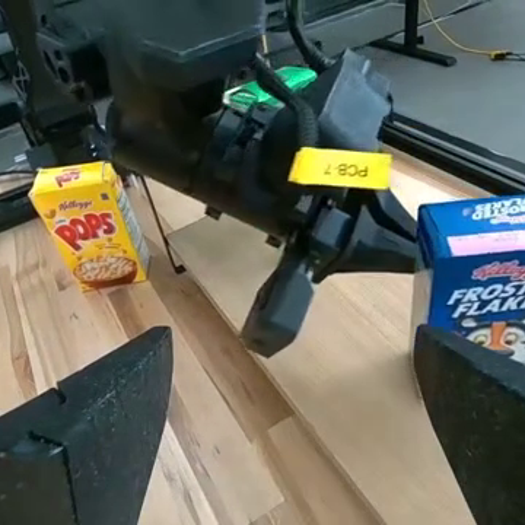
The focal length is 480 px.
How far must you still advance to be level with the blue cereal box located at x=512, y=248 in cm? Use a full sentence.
Measured along the approach axis, the fingertips are short of the blue cereal box located at x=512, y=248 by 10.2 centimeters.

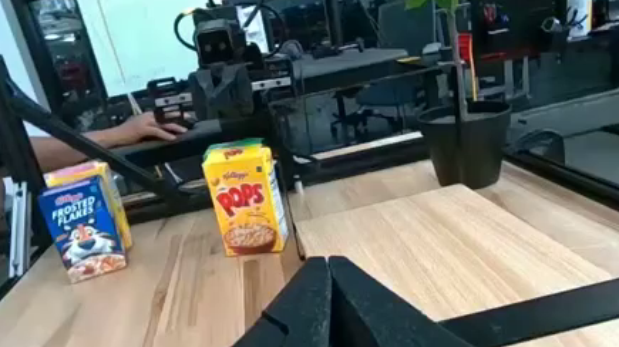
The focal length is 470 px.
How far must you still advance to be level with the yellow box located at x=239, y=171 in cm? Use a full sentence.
Measured along the approach axis, the fingertips are short of the yellow box located at x=239, y=171 by 40.7 centimeters.

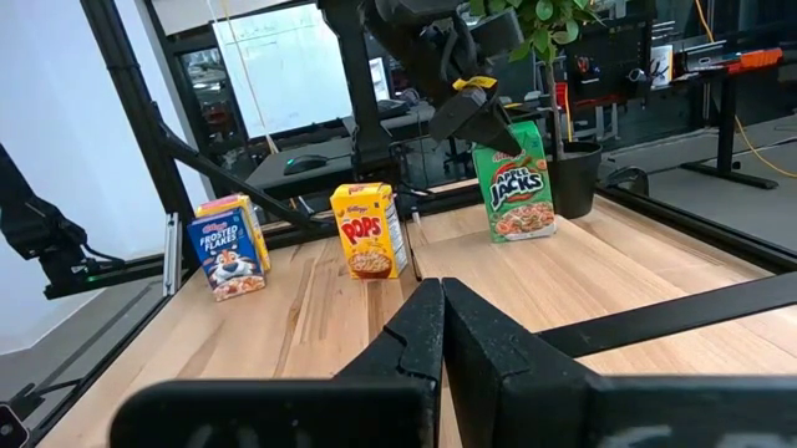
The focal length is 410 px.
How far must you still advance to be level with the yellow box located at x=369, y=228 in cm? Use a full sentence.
Measured along the approach axis, the fingertips are short of the yellow box located at x=369, y=228 by 40.6 centimeters.

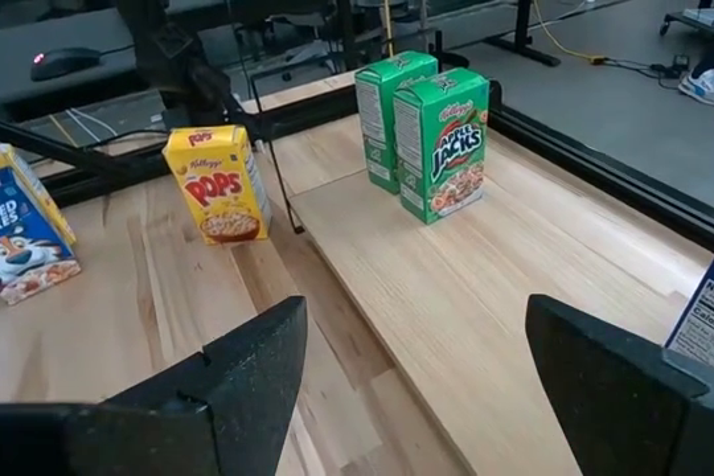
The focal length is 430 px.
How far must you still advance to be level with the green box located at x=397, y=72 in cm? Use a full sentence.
Measured along the approach axis, the fingertips are short of the green box located at x=397, y=72 by 32.3 centimeters.

